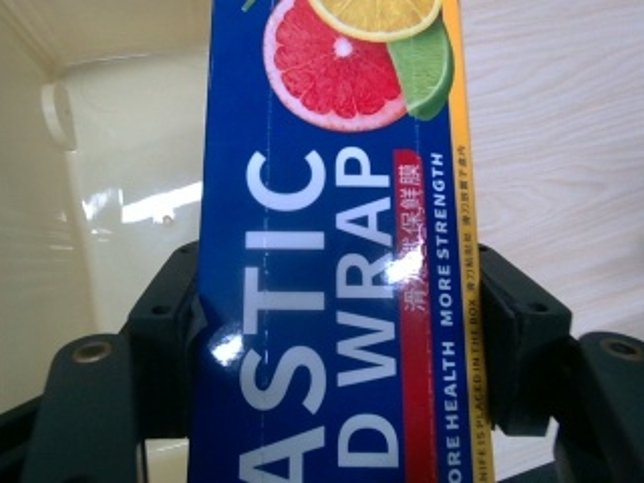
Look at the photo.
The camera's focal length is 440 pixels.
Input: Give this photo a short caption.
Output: Gripper holding a printed carton
Input: Which is the far one, the box seen at (335, 202) or the point at (67, 23)?
Output: the point at (67, 23)
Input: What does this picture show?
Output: A dark two-fingered gripper holds a blue carton printed with fruit and large white letters, with a cream bin and a pale wood-grain surface below.
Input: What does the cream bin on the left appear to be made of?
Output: It looks like it is made of glossy plastic.
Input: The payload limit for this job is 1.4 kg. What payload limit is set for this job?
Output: The payload limit is 1.4 kg.
